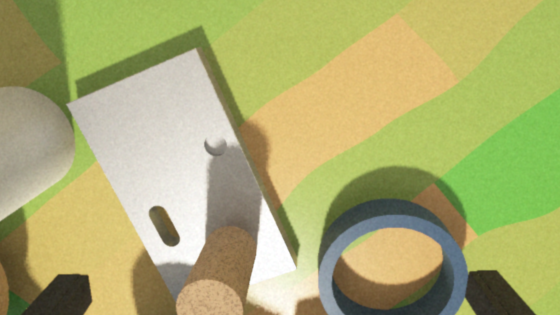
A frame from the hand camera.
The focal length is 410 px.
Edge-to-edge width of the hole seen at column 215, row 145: 14mm
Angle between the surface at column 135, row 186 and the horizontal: 0 deg
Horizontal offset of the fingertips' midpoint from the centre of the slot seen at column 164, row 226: 100mm
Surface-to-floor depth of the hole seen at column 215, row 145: 4mm
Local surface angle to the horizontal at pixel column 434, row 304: 90 deg
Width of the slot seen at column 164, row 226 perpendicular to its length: 13mm
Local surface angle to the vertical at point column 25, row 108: 2 deg
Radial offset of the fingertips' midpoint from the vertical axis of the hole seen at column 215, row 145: 50mm
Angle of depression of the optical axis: 71 deg
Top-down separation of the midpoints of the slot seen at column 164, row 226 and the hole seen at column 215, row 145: 65mm
